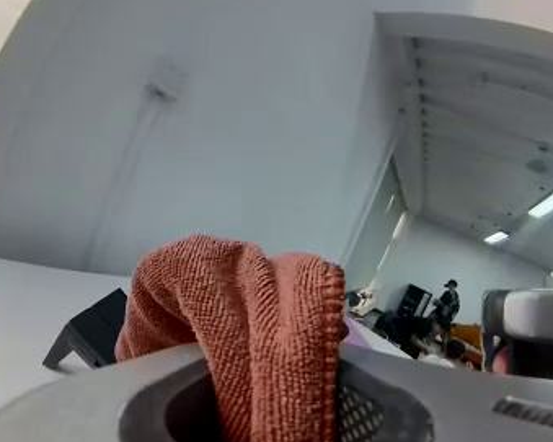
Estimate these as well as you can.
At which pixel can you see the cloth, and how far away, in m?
x=255, y=317, 0.06 metres
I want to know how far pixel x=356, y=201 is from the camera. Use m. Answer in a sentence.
That's 1.86 metres.
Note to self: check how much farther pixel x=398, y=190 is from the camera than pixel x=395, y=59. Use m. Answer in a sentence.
It's 2.23 metres deeper.
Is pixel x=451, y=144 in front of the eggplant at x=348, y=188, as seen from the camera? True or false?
I can't spot any eggplant.
